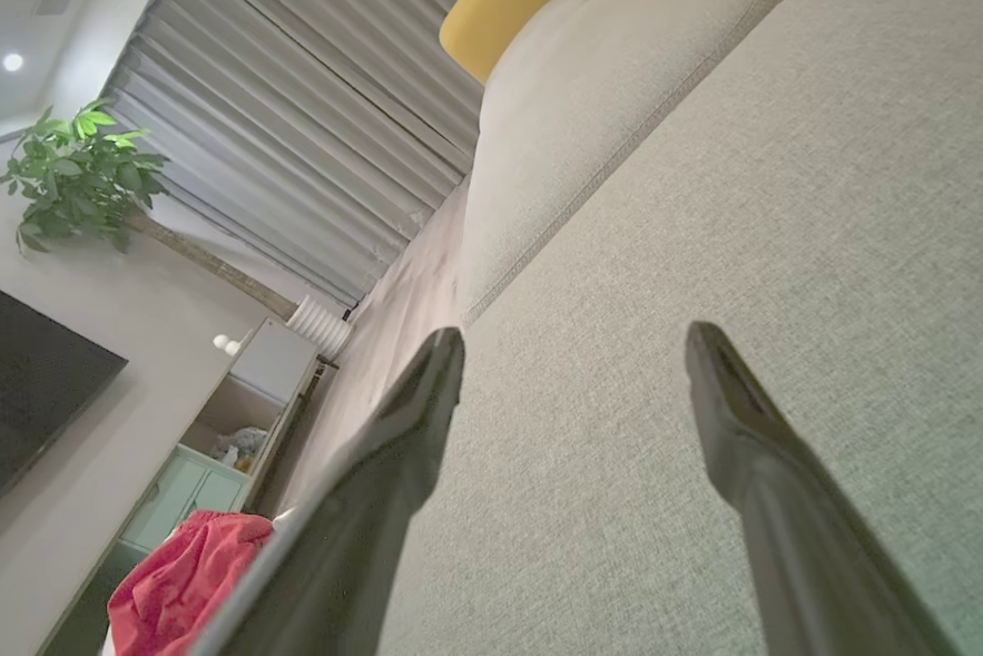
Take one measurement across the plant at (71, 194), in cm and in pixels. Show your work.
Physical span ≈ 74.1 cm
Edges: (32, 250), (116, 133)
Span in the image = √((116 - 32)² + (250 - 133)²) = 144 px
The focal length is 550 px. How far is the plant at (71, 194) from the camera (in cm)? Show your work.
Distance from the camera = focal length × physical span / span in the image = 550 × 74.1 / 144 = 283.0 cm
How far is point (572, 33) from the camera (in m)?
1.198
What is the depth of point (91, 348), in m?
2.499
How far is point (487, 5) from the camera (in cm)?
261.0
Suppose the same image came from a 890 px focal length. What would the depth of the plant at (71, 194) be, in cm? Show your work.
Distance from the camera = focal length × physical span / span in the image = 890 × 74.1 / 144 = 458.0 cm
